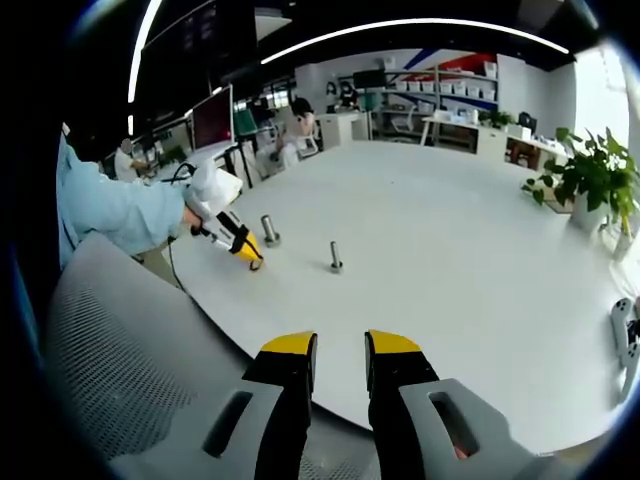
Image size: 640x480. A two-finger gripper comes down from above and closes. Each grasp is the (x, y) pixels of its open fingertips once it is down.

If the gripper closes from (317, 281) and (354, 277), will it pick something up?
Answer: No

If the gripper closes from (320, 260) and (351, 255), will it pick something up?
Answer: Yes

